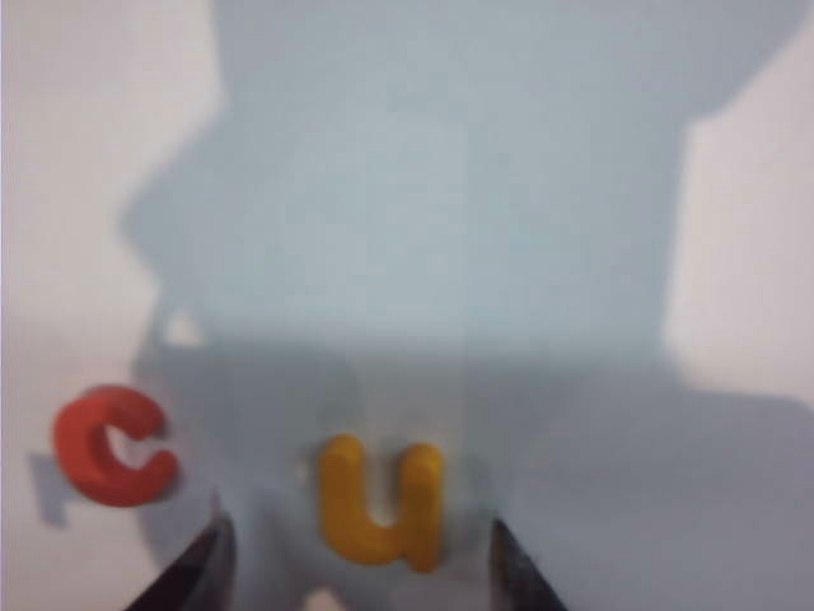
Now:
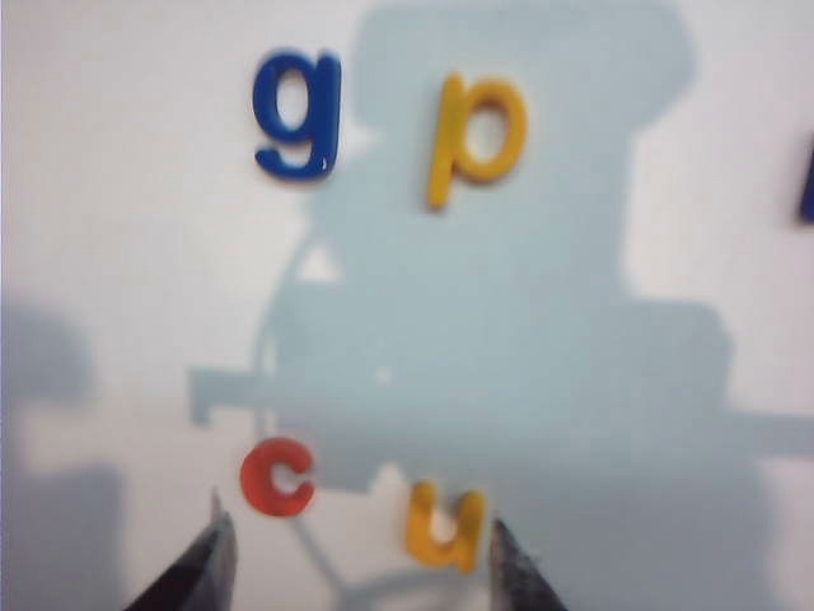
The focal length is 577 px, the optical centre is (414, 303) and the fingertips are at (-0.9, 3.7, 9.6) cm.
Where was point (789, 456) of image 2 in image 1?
out of view
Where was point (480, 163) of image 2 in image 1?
out of view
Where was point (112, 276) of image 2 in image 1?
out of view
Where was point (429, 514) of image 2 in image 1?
[356, 486]
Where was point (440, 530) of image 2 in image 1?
[376, 508]
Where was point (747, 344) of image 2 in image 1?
out of view
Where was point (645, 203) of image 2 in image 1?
out of view
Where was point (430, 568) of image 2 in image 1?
[368, 564]
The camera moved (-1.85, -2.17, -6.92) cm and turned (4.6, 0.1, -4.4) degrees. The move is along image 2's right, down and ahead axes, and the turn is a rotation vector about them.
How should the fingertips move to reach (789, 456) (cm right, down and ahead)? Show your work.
Same point in image 1: out of view, so can't triangulate
Depth ≈ 15.4 cm
Right of the camera = (x − centre x) × depth ÷ focal length = (789 − 414) × 15.4 ÷ 577 = 10.0 cm
Down from the camera = (y − centre y) × depth ÷ focal length = (456 − 303) × 15.4 ÷ 577 = 4.1 cm
From the fingertips = (right, down, depth) − fingertips = (10.0, 4.1, 15.4) − (-0.9, 3.7, 9.6) = (10.9, 0.4, 5.8) cm
If I closed now, would that point be between the fingertips? no
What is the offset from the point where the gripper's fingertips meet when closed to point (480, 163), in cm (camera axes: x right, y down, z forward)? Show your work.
Same point in image 1: out of view, so can't triangulate
Depth ≈ 14.9 cm
Right of the camera = (x − centre x) × depth ÷ focal length = (480 − 414) × 14.9 ÷ 577 = 1.7 cm
Down from the camera = (y − centre y) × depth ÷ focal length = (163 − 303) × 14.9 ÷ 577 = -3.6 cm
From the fingertips = (right, down, depth) − fingertips = (1.7, -3.6, 14.9) − (-0.9, 3.7, 9.6) = (2.6, -7.3, 5.3) cm
If I closed now, would that point be between the fingertips? no
